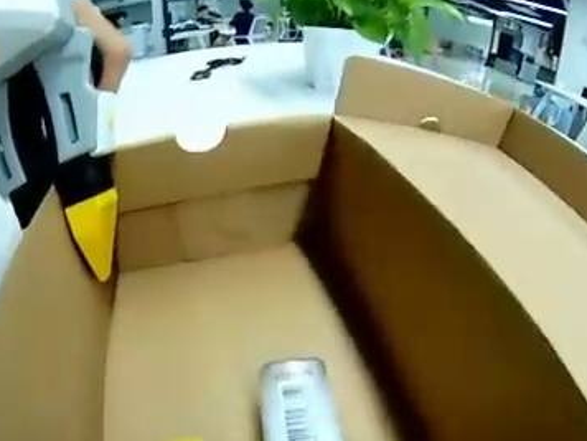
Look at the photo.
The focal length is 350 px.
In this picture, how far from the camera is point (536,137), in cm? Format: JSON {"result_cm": 21.2}
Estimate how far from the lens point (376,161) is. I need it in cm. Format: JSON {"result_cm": 16.6}
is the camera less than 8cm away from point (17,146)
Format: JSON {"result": false}
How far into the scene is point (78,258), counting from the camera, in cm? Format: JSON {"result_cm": 15.8}
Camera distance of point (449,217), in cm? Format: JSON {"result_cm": 12.3}
